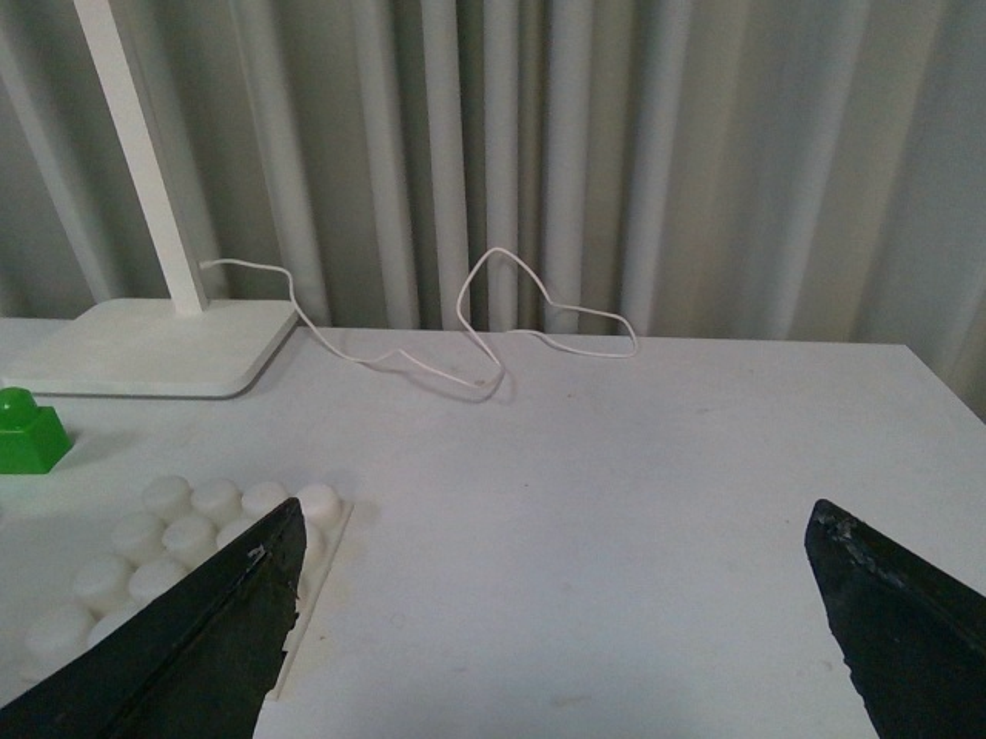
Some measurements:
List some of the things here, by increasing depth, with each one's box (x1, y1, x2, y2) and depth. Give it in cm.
green plastic block: [0, 386, 71, 474]; 41.1 cm
white stand: [3, 299, 296, 397]; 54.4 cm

